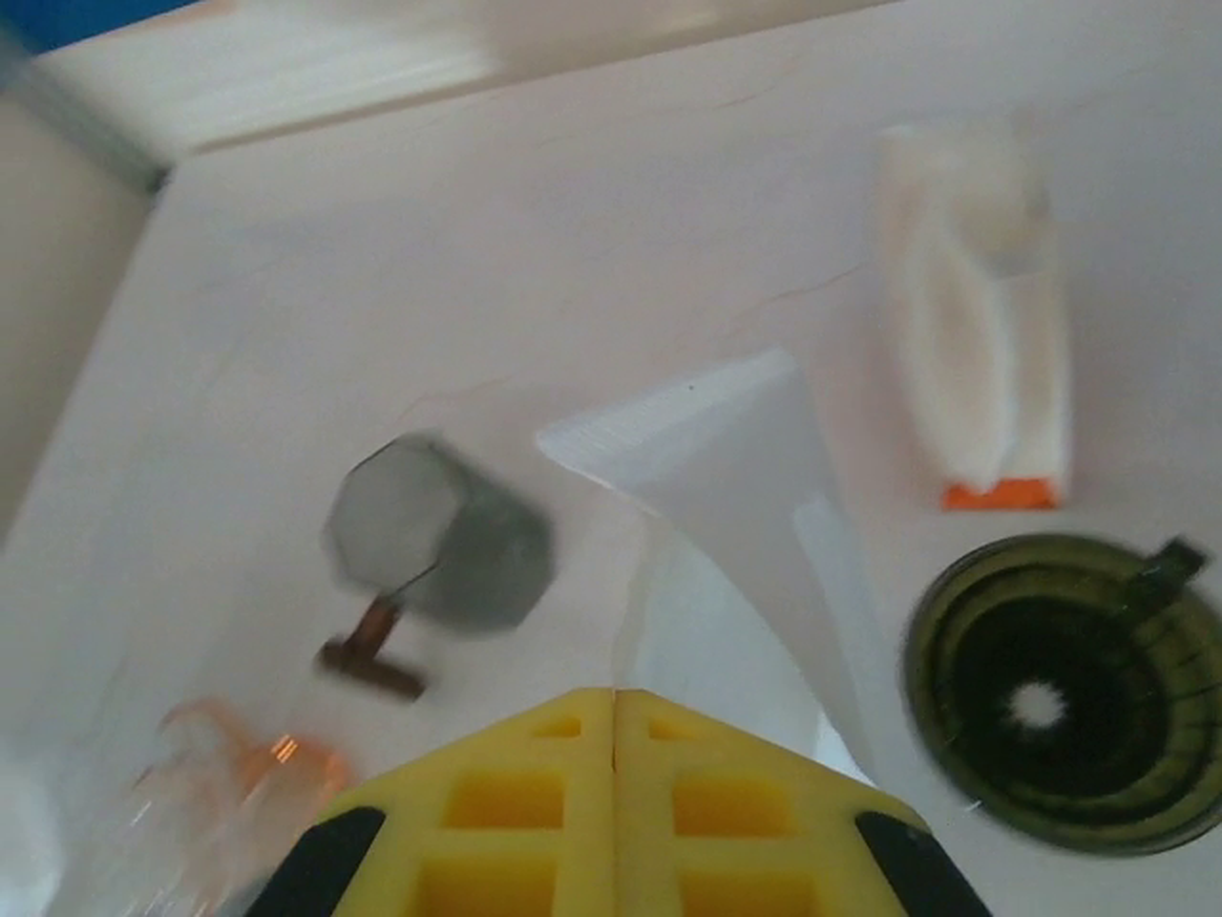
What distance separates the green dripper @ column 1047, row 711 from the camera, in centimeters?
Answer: Maybe 31.4 cm.
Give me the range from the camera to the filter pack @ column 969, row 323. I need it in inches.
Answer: 11.9 in from the camera.
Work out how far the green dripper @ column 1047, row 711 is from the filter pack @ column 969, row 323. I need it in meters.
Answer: They're about 0.167 m apart.
